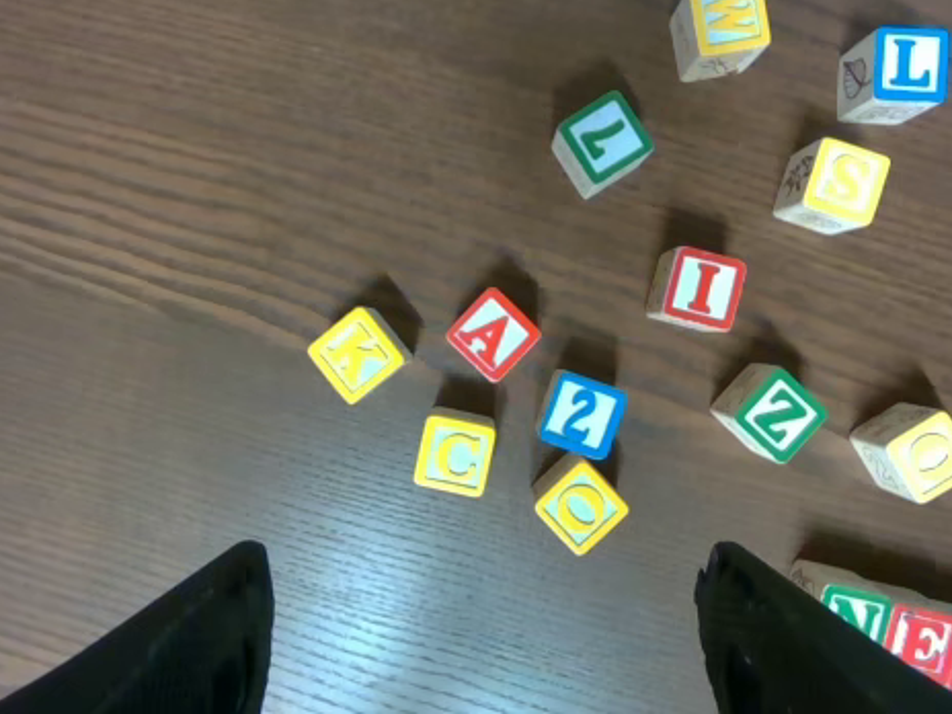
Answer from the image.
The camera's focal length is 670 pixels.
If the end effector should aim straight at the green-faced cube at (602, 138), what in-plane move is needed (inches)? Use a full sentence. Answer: Before approaching the green-faced cube at (602, 138), the arm must first move 2.0in right and 1.1in up.
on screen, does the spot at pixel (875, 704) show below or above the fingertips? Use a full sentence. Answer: The spot at pixel (875, 704) appears below the fingertips in the shot.
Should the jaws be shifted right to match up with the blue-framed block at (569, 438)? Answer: yes
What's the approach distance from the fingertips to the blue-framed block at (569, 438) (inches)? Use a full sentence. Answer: The fingertips would come level with the blue-framed block at (569, 438) after a forward move of 6.3in.
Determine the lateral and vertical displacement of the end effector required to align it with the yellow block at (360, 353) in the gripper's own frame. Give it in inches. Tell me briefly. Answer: Shift 1.9in left and 2.1in down.
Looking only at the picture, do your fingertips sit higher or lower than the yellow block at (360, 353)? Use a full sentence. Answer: The fingertips are lower in the picture.
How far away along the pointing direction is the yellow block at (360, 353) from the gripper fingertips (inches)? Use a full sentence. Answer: Along where the gripper points, the separation between its tips and the yellow block at (360, 353) is 6.9in.
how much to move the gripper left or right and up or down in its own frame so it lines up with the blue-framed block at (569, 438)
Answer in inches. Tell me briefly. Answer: Move the gripper 1.5in right and 3.3in down.
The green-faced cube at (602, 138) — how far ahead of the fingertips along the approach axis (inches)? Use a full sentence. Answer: Moving straight along its axis, the tool tip reaches the level of the green-faced cube at (602, 138) after 8.4in.
